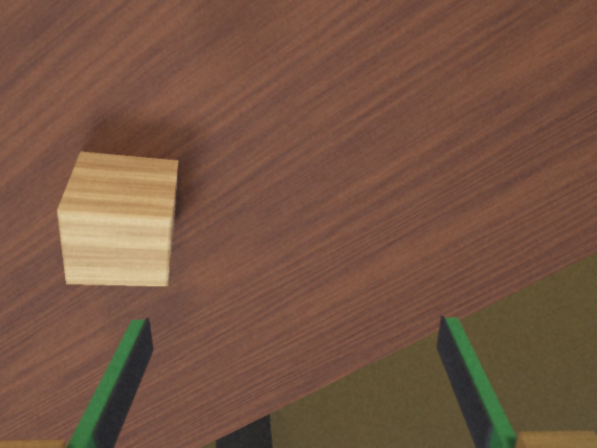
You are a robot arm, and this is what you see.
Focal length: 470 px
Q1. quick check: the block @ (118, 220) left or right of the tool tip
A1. left

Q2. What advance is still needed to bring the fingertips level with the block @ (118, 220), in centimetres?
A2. 4.0 cm from the fingertips.

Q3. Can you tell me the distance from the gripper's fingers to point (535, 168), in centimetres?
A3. 14.9 cm.

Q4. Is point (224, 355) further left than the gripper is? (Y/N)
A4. Y.

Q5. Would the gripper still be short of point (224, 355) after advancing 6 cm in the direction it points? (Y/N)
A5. Y.

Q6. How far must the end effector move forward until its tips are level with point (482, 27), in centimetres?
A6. 7.7 cm from the fingertips.

